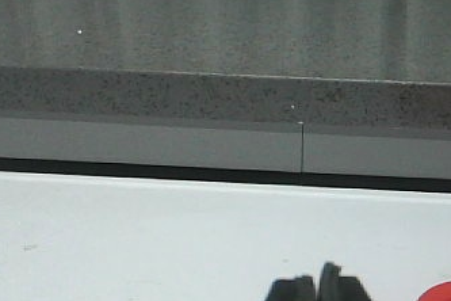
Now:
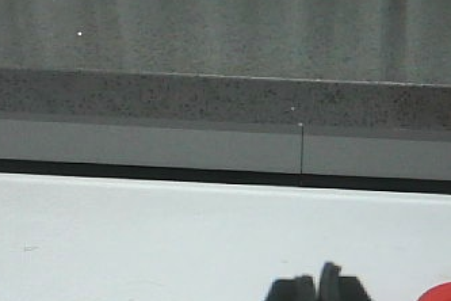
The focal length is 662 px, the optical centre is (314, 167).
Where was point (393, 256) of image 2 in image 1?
[393, 255]
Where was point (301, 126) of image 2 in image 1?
[301, 125]
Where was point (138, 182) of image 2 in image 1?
[138, 181]
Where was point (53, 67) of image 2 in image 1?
[53, 65]
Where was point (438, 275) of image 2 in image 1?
[438, 275]
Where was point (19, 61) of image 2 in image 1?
[19, 60]
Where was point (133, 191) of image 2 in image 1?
[133, 190]
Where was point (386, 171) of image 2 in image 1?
[386, 170]
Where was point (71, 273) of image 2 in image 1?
[70, 272]
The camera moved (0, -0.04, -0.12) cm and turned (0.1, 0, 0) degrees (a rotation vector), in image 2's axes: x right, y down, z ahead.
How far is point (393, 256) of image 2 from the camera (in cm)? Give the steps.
Match in image 1: (393, 255)
Lens distortion: small
Corrected for the turn = (393, 255) rotated by (-0.1, 0, 0) degrees = (393, 256)
Disparity in x = 393 − 393 = 0 px, too small to triangulate
Estimated depth ≈ 47.9 cm
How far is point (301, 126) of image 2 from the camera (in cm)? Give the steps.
Match in image 1: (301, 125)
Lens distortion: small
Corrected for the turn = (301, 125) rotated by (-0.1, 0, 0) degrees = (301, 126)
Disparity in x = 301 − 301 = 0 px, too small to triangulate
Estimated depth ≈ 55.2 cm
